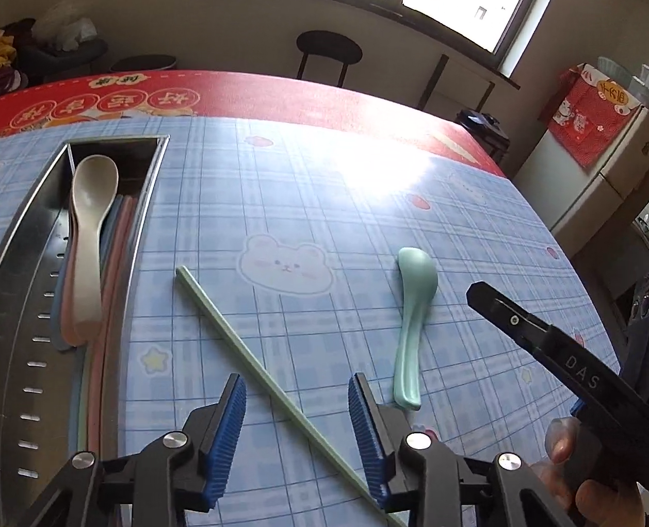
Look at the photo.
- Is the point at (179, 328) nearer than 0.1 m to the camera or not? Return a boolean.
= False
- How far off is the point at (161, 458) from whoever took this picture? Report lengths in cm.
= 6.0
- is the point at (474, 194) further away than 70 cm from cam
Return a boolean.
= False
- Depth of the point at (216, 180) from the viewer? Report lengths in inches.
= 10.1
